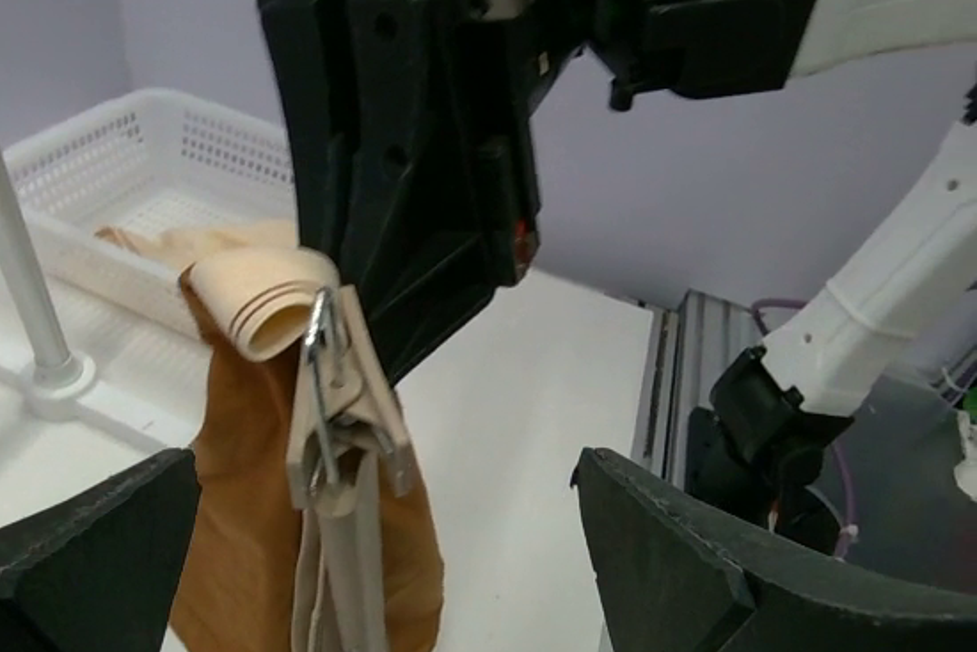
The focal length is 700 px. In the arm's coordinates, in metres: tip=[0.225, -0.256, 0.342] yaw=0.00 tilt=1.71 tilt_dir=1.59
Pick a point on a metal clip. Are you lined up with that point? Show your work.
Metal clip: pixel (349, 429)
Spot straight below the gripper: (385, 461)
Gap right in the image ≈ -0.008 m
Gap up in the image ≈ 0.014 m
Image right, in the arm's axes = (cos(yaw), sin(yaw)) = (cos(0.00), sin(0.00)) = (1.000, 0.000)
Image up, in the arm's axes = (-sin(yaw), cos(yaw)) = (0.000, 1.000)
Move = gap right × image right + gap up × image up = -0.008 × (1.000, 0.000) + 0.014 × (0.000, 1.000) = (-0.008, 0.014) m
Goal = tip + move = (0.225, -0.256) + (-0.008, 0.014) = (0.217, -0.242) m
Length of the move = √((-0.008)² + 0.014²) = 0.016 m
Lined up (within 0.02 m)? 0.016 < 0.02, so yes
